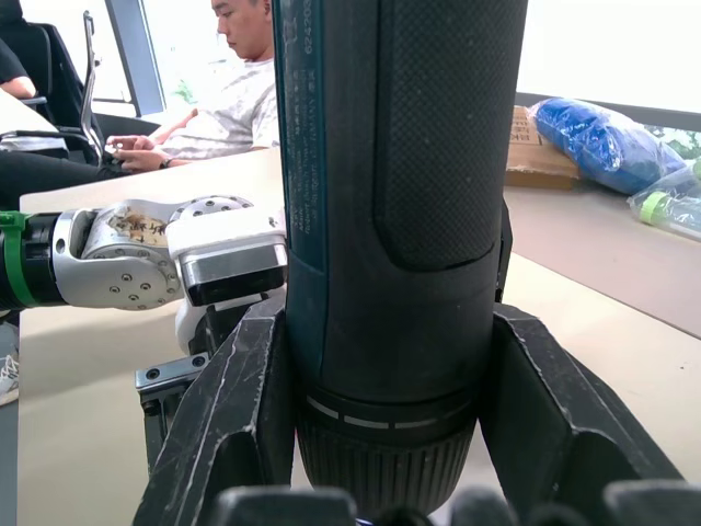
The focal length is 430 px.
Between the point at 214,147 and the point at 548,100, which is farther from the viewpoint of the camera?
the point at 214,147

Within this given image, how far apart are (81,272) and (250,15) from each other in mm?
1024

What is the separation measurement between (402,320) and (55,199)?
649 mm

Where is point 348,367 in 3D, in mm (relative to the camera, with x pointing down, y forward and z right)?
(17, 69, 0)

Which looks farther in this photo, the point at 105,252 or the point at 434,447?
the point at 105,252

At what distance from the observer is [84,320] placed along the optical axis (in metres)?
0.32

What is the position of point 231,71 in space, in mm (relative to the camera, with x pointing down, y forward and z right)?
(-505, 1154, -319)

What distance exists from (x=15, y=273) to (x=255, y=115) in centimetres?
92.4

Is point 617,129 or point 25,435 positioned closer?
point 25,435

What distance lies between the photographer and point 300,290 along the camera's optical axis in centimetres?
7.0

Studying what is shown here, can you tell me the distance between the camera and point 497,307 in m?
0.08

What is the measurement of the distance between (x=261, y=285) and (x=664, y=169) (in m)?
0.52

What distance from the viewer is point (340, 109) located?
0.06 m

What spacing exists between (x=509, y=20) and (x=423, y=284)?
1.49 inches

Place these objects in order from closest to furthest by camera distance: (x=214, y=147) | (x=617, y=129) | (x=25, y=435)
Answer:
1. (x=25, y=435)
2. (x=617, y=129)
3. (x=214, y=147)

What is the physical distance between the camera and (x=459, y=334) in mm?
69

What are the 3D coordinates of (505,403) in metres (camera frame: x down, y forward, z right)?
(0.025, 0.073, 0.026)

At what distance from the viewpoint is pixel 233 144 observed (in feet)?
3.68

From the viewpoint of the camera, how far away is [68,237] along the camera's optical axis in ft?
0.78

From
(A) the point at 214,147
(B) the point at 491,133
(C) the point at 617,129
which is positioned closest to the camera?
(B) the point at 491,133

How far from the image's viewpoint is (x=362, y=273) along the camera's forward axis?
0.205 ft

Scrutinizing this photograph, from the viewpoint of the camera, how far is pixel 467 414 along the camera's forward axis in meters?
0.08
